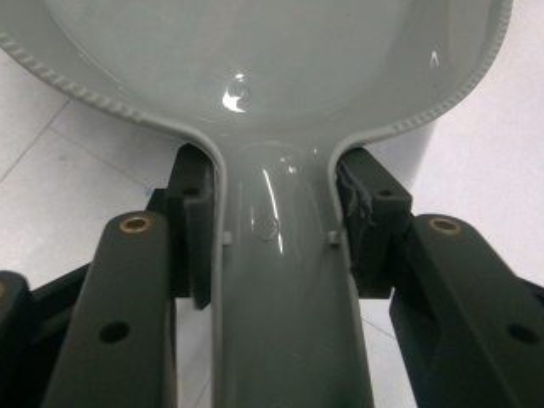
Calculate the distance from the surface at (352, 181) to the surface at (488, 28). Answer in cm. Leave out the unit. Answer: 7.7
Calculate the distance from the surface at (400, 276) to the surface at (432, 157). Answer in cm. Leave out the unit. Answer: 9.4
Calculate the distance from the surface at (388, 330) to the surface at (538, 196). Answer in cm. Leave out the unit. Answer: 9.3
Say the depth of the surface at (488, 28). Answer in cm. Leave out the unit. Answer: 11.9
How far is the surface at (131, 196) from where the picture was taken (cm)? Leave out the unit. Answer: 12.6
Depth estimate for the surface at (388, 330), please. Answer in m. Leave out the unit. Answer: 0.136
